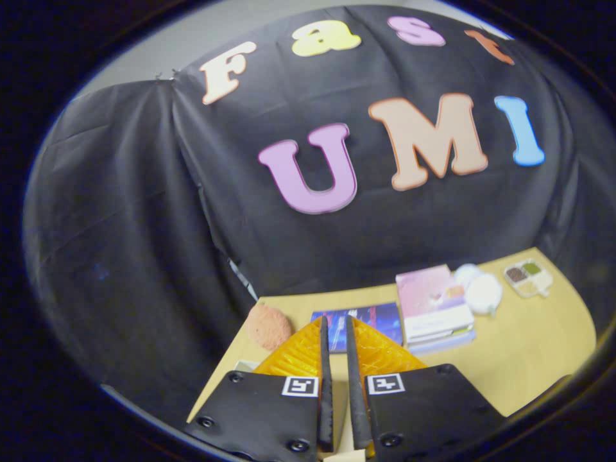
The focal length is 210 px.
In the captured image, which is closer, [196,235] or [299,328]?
[299,328]

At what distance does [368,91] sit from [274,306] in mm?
888

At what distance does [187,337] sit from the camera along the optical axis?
0.558 m

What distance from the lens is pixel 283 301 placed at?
0.741 m

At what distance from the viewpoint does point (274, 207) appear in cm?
75.4

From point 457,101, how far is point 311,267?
0.868m

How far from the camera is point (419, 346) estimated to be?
35.6 cm

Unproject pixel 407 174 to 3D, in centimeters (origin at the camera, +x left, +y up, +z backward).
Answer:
(-29.9, 20.4, -57.1)

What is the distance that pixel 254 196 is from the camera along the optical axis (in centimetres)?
75.3

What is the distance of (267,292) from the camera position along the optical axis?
0.910m

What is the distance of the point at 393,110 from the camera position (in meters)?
0.482

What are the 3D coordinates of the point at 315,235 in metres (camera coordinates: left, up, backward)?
(-0.026, -0.017, -0.762)

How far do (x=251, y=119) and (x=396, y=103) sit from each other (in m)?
0.468

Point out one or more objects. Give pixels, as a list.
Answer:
- pale wooden table (536, 359)

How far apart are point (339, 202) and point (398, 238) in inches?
9.92

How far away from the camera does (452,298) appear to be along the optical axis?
399 mm

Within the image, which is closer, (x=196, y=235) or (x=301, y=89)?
(x=301, y=89)

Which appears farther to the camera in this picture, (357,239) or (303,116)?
(357,239)
